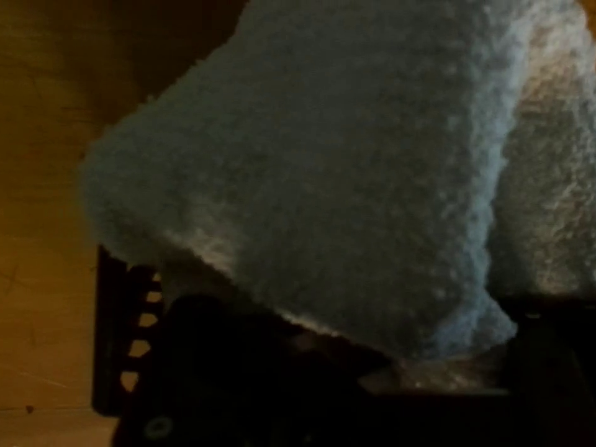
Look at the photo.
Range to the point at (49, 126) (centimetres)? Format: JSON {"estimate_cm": 22.9}
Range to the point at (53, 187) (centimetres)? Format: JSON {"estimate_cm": 24.1}
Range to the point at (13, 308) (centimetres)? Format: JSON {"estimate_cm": 26.4}
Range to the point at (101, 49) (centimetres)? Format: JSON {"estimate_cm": 21.9}
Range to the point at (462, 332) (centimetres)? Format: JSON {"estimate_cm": 9.6}
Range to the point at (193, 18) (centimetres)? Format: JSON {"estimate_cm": 21.9}
